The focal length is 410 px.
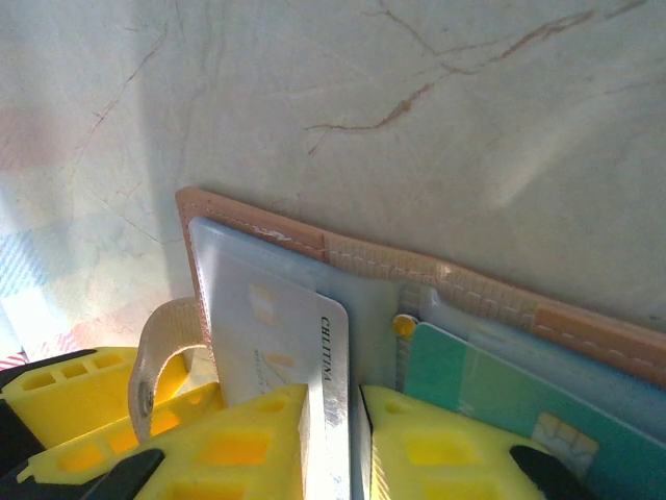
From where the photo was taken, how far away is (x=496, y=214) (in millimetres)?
66

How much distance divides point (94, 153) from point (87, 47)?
4.3cm

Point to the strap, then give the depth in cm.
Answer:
[157, 355], 13.9 cm

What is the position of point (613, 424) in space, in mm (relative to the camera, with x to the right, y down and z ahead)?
(40, 24, 57)

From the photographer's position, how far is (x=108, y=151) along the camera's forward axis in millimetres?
155

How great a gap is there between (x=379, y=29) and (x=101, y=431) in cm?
13.1

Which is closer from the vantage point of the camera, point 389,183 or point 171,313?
point 389,183

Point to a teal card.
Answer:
(489, 400)

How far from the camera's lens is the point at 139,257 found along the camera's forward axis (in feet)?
0.564

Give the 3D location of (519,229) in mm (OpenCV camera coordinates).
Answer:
(30, -3, 64)

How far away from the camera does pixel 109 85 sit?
0.448 ft

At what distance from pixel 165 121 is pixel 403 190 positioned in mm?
81

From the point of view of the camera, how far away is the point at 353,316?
0.086 meters

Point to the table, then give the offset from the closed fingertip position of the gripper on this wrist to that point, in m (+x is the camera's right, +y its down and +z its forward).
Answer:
(416, 84), offset (0.013, -0.062, -0.026)

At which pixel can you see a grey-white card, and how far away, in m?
(276, 333), 0.107 m

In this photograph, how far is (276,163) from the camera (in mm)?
96

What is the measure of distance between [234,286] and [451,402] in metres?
0.064

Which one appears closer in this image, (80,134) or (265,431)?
(265,431)

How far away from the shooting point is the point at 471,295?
72 millimetres

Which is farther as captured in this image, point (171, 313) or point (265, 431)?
point (171, 313)

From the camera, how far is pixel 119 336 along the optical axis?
0.234 m

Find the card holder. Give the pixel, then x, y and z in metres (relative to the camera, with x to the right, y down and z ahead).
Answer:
(251, 218), at (-0.019, -0.008, 0.104)
